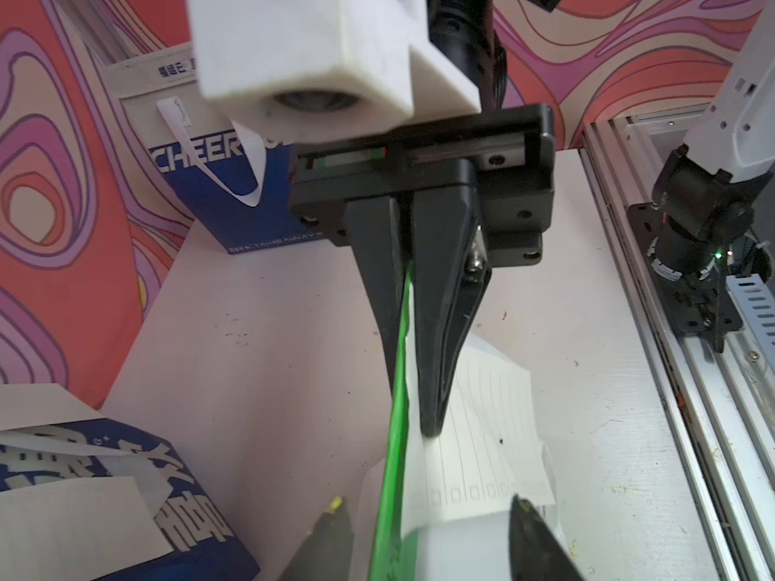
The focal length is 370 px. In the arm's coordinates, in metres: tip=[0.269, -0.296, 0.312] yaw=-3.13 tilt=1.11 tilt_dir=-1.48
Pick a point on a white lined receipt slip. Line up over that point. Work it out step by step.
White lined receipt slip: at (477, 464)
Where the gripper would land: (483, 579)
Gap right in the picture ≈ 0.012 m
Gap up in the picture ≈ 0.026 m
Picture right, in the arm's axes = (cos(yaw), sin(yaw)) = (cos(-3.13), sin(-3.13)) = (-1.000, -0.012)
Picture up, in the arm's axes = (-sin(yaw), cos(yaw)) = (0.012, -1.000)
Move = gap right · picture right + gap up · picture up = 0.012 · (-1.000, -0.012) + 0.026 · (0.012, -1.000) = (-0.012, -0.026) m
Goal = tip + move = (0.269, -0.296) + (-0.012, -0.026) = (0.257, -0.322) m
Distance to move = √((-0.012)² + (-0.026)²) = 0.029 m
Lined up before moving (within 0.02 m)? 0.029 ≥ 0.02, so no
